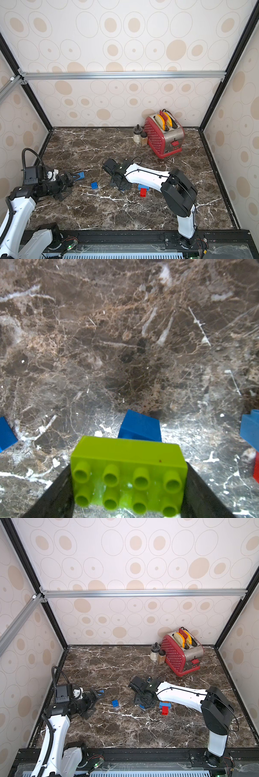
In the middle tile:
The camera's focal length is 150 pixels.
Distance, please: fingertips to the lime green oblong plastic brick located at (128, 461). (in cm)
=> 2.3
